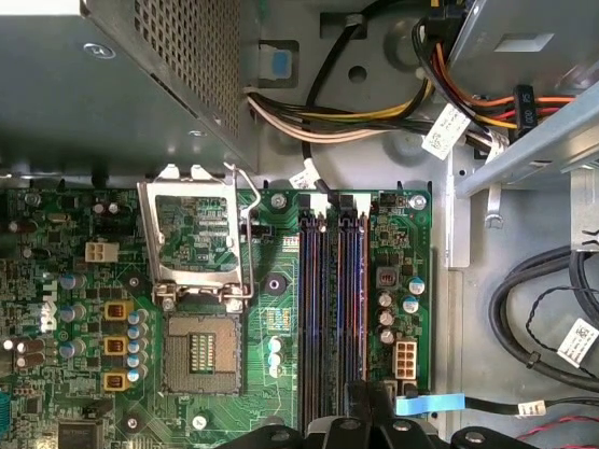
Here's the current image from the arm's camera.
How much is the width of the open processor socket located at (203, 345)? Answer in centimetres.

Something like 4.0 centimetres.

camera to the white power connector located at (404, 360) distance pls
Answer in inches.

That's 8.2 inches.

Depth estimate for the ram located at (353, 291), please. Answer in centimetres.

The ram located at (353, 291) sits about 21.5 centimetres away.

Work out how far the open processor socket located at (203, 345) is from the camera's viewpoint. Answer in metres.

0.223 metres, roughly.

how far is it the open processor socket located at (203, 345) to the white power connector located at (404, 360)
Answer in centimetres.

The distance is about 10.5 centimetres.

